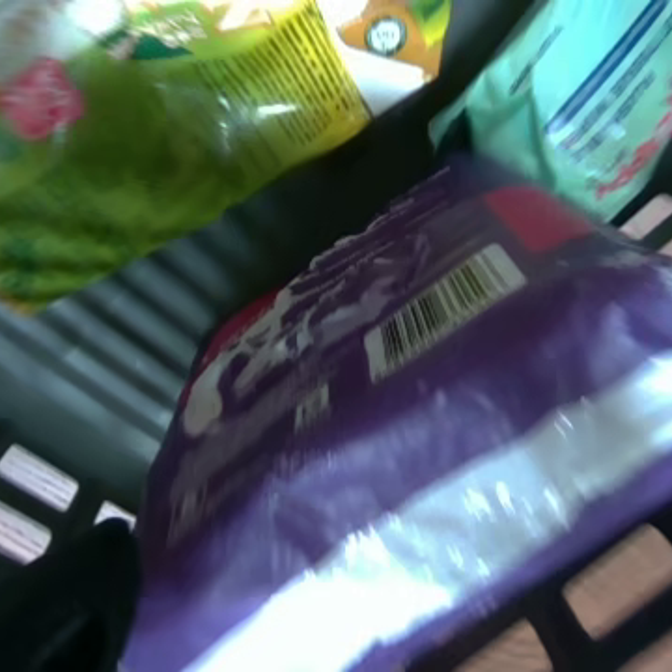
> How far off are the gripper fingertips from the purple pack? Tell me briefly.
The distance from the fingertips to the purple pack is 2.5 centimeters.
